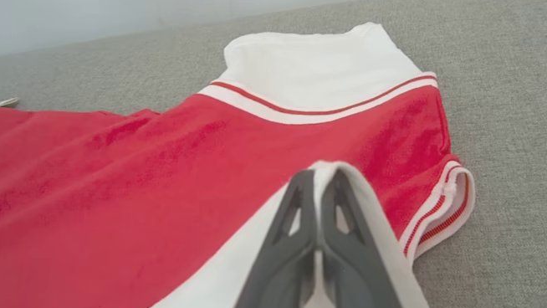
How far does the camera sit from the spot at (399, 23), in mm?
319 mm.
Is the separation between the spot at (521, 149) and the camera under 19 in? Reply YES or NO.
YES.
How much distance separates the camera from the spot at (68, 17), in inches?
23.9 in.
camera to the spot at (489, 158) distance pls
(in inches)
8.0 in.
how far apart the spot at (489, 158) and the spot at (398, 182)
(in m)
0.054 m.
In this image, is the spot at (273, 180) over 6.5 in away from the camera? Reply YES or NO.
YES.
